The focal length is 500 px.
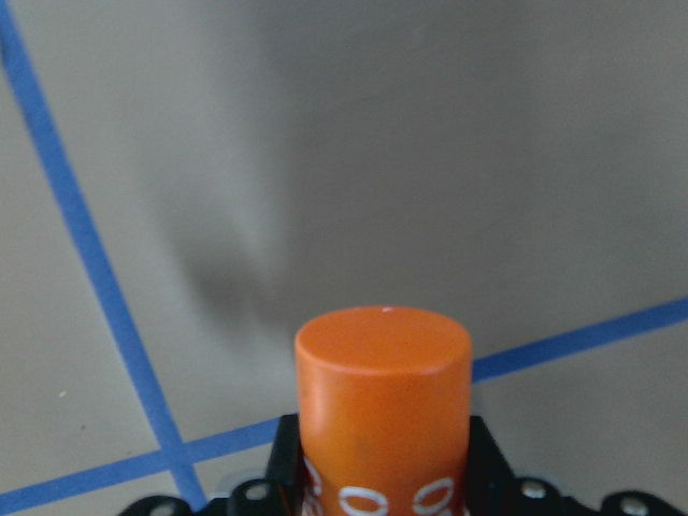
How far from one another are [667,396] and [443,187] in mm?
127

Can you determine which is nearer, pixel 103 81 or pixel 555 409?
pixel 103 81

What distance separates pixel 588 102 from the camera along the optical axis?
0.178m

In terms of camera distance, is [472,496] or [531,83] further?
[531,83]

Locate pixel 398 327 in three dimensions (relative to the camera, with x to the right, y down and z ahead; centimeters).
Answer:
(1.5, 2.0, 14.5)

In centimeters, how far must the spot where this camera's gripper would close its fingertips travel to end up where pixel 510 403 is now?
6.7

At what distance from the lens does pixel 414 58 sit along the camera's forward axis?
174 millimetres

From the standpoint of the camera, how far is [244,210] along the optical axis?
185mm

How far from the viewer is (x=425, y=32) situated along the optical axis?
0.172 m

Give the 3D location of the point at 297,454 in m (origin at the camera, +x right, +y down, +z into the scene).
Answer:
(-0.014, 0.052, 0.132)

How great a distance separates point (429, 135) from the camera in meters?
0.180

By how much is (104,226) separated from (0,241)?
40 millimetres

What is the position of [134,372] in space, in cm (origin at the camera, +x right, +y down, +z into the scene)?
(-8.5, 4.6, 19.7)

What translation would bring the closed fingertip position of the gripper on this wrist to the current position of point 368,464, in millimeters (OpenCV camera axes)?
(-7, -8, -40)

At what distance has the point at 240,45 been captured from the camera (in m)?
0.173

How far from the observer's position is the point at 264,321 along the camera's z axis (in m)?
0.193

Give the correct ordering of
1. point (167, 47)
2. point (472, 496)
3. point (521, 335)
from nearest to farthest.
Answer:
point (472, 496) < point (167, 47) < point (521, 335)

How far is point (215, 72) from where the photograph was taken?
17.5cm

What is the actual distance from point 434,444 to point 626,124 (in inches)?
5.34

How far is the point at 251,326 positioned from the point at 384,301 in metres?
0.053

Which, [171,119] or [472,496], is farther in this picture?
[171,119]

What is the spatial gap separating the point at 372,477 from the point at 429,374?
0.096 ft

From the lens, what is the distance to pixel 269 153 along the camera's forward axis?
0.181m

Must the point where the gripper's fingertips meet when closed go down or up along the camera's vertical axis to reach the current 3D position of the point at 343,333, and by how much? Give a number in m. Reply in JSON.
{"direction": "up", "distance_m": 0.037}

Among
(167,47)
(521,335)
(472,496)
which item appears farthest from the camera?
(521,335)

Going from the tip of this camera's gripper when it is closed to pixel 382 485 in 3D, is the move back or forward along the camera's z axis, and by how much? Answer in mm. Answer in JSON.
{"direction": "back", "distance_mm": 40}

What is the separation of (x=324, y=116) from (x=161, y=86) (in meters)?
0.058
